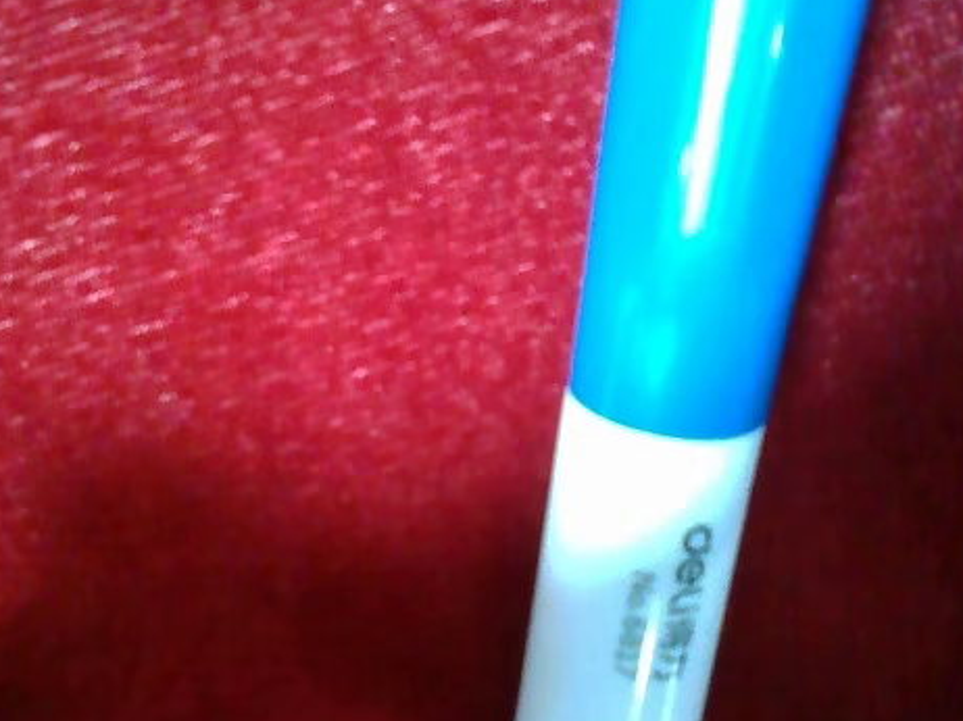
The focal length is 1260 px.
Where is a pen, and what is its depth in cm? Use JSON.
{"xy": [736, 36], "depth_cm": 8.0}
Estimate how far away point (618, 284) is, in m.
0.089
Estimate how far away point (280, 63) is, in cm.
9.4
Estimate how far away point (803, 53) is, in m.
0.081
